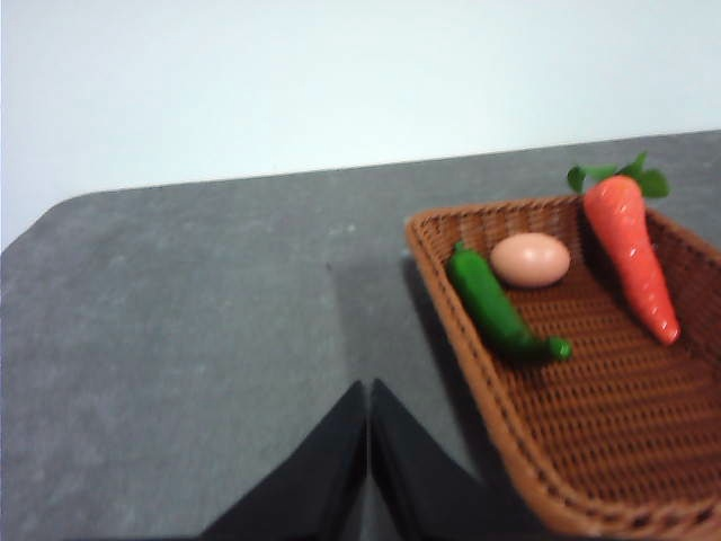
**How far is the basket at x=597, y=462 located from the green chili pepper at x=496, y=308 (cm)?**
approximately 11.2 centimetres

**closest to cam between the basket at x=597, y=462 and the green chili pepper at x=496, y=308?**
the basket

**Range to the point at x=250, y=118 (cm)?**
approximately 68.0 centimetres

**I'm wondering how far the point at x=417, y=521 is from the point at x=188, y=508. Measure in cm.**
approximately 24.1 centimetres

